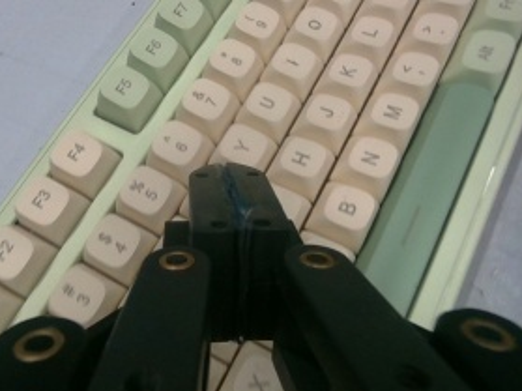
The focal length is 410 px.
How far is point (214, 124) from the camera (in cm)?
13.5
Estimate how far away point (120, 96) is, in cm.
13.7
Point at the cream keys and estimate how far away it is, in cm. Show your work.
Pixel: (246, 143)
Edge pixels: (221, 140), (266, 163)
Span in pixels = √((266 - 221)² + (163 - 140)²) = 51 px
True span ≈ 1.6 cm
Distance = focal length · true span / span in pixels = 410 · 1.6 / 51 = 12.9 cm
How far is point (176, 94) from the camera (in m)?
0.144
